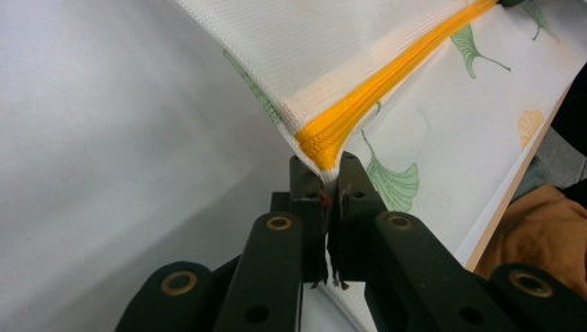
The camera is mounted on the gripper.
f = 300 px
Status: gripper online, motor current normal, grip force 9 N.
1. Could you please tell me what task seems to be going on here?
The gripper seems to be holding or lifting the corner of a piece of fabric.
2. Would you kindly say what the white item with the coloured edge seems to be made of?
It seems to be made of a woven or mesh-like fabric.
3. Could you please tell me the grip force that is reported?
The reported grip force is 9 N.
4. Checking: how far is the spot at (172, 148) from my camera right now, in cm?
11.2 centimetres
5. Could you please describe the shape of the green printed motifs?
They are fan-shaped with thin stems, like ginkgo leaves.
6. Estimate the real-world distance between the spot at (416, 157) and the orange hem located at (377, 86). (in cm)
4.3 centimetres
